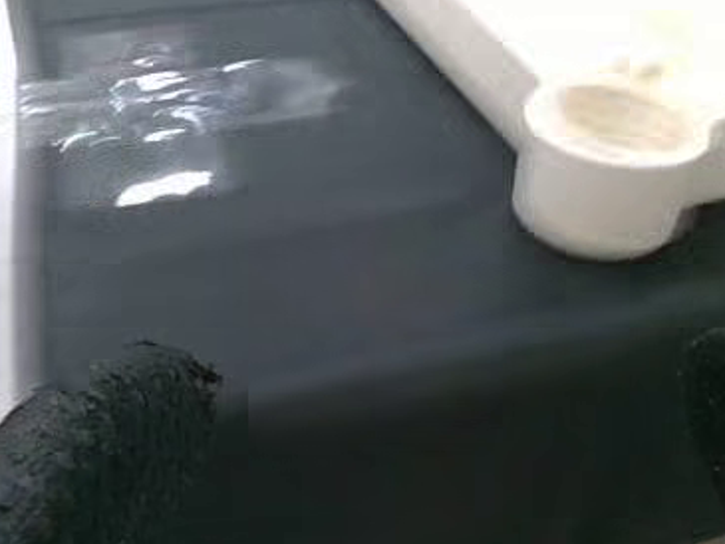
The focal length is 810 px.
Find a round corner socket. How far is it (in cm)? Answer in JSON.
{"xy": [610, 151], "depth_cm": 24.9}
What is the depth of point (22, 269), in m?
0.257
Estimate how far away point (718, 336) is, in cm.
9.8
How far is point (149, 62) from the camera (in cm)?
37.3
